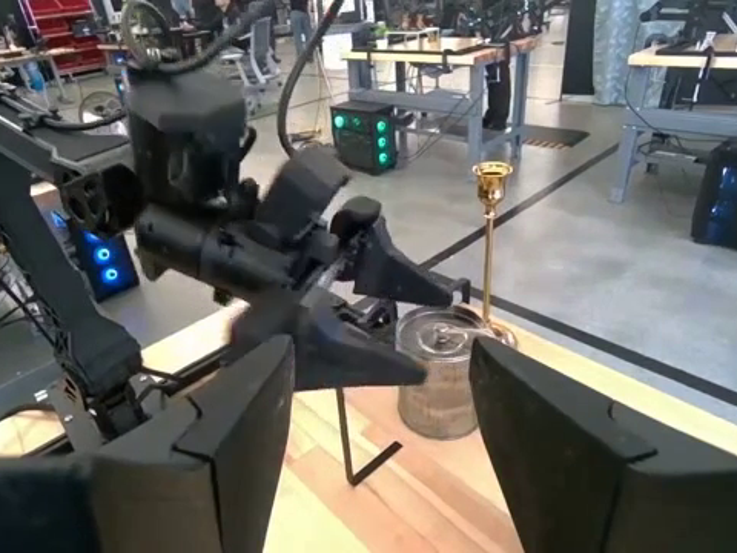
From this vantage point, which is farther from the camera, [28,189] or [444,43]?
[444,43]

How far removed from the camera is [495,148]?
3.812 m

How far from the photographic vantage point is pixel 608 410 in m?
0.073

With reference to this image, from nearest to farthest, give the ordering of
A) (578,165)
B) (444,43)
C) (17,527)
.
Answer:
(17,527)
(444,43)
(578,165)

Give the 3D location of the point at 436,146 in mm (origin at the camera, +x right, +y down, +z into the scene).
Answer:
(573, -1102, 4249)

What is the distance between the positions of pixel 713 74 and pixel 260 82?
4.544m

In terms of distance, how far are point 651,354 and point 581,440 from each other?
215.7cm

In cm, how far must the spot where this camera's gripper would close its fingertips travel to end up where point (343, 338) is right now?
16.2

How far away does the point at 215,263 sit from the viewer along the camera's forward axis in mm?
306

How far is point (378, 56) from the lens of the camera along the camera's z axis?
3.594m

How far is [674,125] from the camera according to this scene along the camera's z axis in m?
2.745

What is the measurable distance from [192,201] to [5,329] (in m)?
2.267

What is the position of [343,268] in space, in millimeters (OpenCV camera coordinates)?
(-20, -6, 372)

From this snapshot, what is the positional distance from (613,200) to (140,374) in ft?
10.160

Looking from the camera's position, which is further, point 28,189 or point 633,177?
point 633,177

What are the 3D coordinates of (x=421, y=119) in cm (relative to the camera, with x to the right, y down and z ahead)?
(44.0, -132.9, 421.5)

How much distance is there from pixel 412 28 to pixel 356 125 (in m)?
0.799

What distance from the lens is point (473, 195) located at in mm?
3343

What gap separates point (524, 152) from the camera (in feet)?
12.906

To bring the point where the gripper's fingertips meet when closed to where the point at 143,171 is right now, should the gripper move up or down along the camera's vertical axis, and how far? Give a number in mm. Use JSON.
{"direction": "up", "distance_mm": 80}

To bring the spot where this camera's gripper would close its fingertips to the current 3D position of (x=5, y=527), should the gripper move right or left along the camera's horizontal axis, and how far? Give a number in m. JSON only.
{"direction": "left", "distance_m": 0.030}

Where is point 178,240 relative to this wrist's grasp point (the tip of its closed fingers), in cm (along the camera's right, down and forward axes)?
(-12.5, -4.1, 19.9)

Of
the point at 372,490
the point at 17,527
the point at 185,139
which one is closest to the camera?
the point at 17,527

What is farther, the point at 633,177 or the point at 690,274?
the point at 633,177

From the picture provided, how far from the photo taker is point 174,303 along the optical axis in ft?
8.101

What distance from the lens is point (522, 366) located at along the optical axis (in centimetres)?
9.0

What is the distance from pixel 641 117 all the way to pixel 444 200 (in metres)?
1.196
